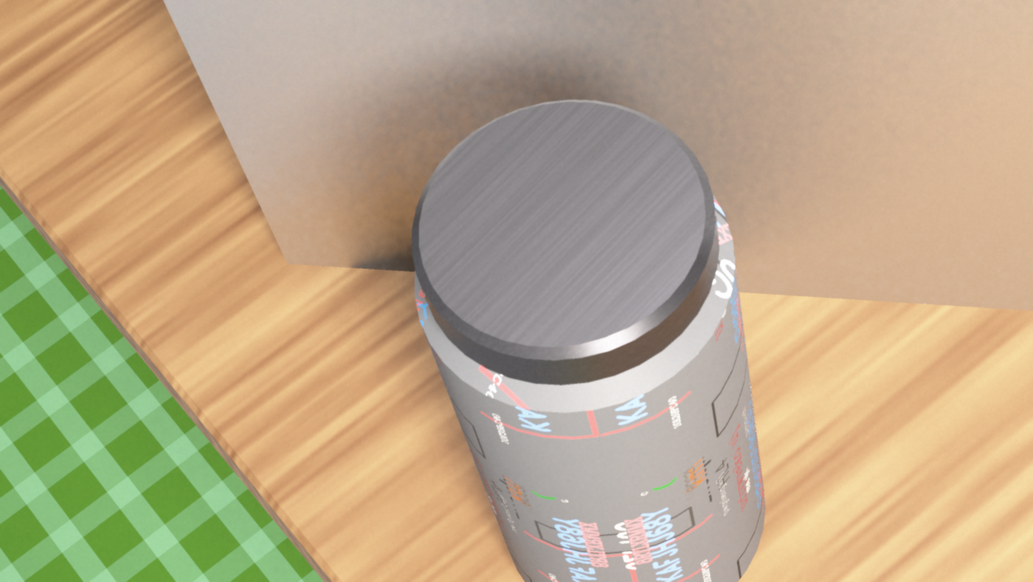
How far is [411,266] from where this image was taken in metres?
0.631

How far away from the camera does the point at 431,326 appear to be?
0.465 metres

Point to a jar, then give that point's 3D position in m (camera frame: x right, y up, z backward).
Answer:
(594, 345), at (0.016, -0.011, -0.436)

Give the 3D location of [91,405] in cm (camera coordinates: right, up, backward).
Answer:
(-32.7, -8.8, -163.6)

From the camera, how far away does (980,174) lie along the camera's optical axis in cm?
54.2

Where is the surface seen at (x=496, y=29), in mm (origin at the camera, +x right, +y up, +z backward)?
(-5, 64, -522)

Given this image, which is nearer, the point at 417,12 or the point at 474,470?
the point at 417,12

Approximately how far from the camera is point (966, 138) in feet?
1.736

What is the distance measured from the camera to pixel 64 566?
5.146ft

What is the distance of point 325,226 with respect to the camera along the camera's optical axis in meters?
0.619

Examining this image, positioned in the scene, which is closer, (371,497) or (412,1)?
(412,1)

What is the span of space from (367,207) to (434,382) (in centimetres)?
5.4

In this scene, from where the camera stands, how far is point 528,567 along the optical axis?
549 mm

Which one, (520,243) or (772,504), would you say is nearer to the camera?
(520,243)

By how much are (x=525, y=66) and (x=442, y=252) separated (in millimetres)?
95

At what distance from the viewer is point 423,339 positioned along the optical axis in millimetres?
622

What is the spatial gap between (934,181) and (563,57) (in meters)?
0.103

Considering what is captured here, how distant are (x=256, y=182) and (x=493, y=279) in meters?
0.173
